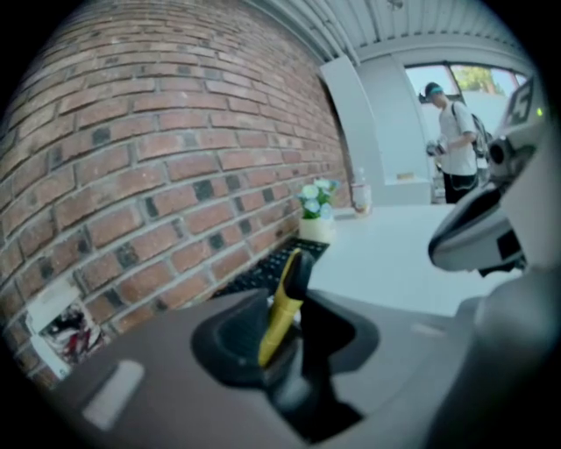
nearest pick (point (380, 245), point (401, 204)) = Point (380, 245).
nearest pick (point (399, 171), point (219, 281)) = Point (219, 281).
nearest pick (point (240, 260), point (382, 177)) = Point (240, 260).
depth of point (202, 146) = 25 cm.
Distance (point (380, 245), point (202, 146)) = 47 cm.
